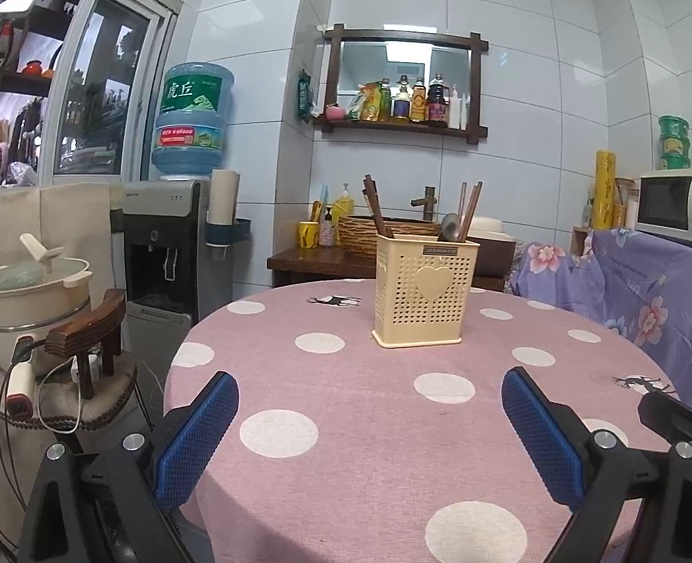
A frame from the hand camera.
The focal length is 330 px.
Q1. Could you estimate how far the surface at 242,128 is from the camera?
A1. 107.5 cm.

Q2. Do you think the surface at 302,182 or the surface at 639,251 is closer to the camera?
A2. The surface at 639,251.

Q3. What depth does the camera see the surface at 433,532 at?
A3. 16.5 cm.

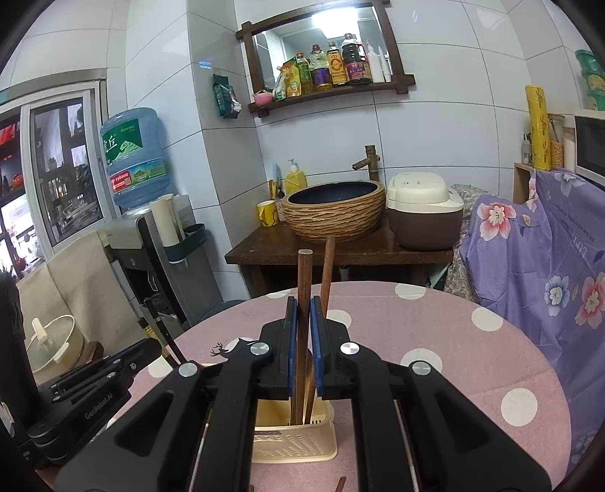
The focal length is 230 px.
Q4. Could you estimate how far the surface at 369,175 is from the camera?
A4. 93.6 cm.

Q5. Do you think the surface at 191,298 or the surface at 347,431 is closer to the camera?
A5. The surface at 347,431.

Q6. What depth does the camera see the surface at 252,365 at?
A6. 6.6 cm.

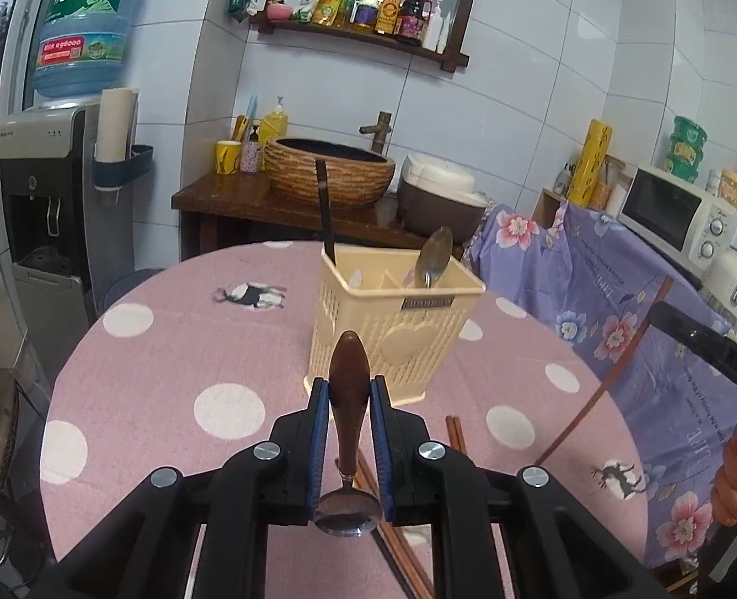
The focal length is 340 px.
Q7. Could you estimate how far the surface at 432,297 is from the camera?
A7. 27.4 cm.

Q8. Do you think the surface at 401,80 or the surface at 460,365 is closer to the camera?
A8. The surface at 460,365.

Q9. What depth does the camera see the surface at 212,183 at?
A9. 87.3 cm.

